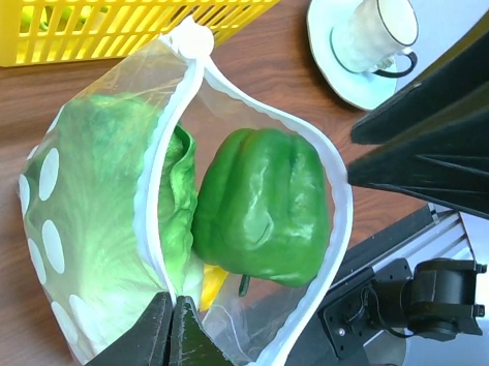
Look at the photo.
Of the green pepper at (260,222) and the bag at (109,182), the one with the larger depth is the green pepper.
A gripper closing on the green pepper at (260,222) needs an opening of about 7.5 cm.
